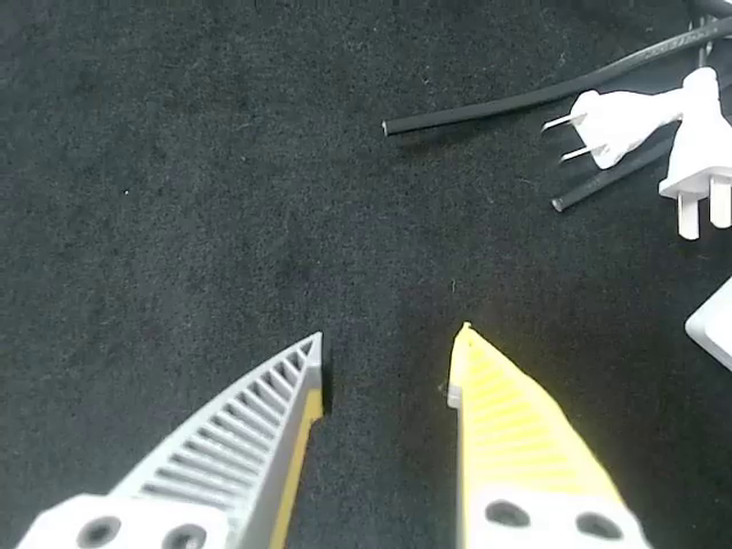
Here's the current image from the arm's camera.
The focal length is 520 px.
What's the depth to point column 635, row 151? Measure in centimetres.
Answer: 17.0 centimetres
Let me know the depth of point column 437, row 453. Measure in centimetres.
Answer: 15.6 centimetres
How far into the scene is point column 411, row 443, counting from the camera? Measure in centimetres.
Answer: 15.8 centimetres
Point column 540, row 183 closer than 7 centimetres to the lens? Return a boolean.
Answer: False
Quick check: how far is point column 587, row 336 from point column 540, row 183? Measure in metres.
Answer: 0.051 metres
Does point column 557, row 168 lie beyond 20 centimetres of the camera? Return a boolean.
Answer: False
